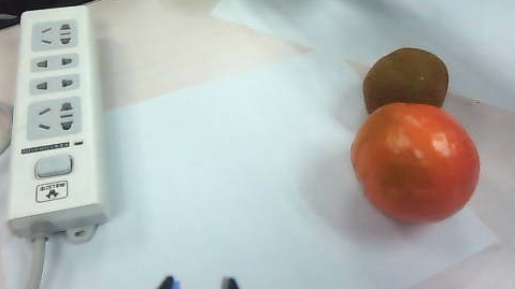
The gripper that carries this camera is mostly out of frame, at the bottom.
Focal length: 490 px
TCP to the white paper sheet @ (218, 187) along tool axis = 20.4 cm
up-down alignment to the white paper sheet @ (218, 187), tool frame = down 14.8 cm
